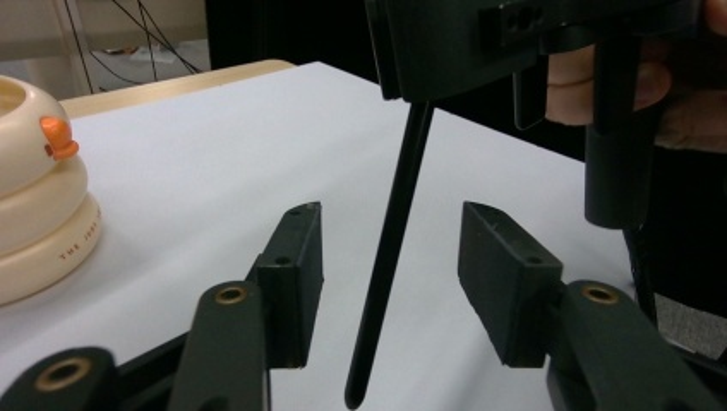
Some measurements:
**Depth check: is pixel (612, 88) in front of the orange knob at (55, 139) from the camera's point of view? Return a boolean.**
true

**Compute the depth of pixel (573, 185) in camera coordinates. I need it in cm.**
It's 41.2 cm away.

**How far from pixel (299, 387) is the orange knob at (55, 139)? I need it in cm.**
Roughly 17.6 cm in a straight line.

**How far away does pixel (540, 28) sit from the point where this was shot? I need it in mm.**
It's 86 mm away.

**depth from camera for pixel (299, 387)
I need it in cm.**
I'd say 19.2 cm.

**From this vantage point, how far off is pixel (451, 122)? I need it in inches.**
It's roughly 19.7 in from the lens.

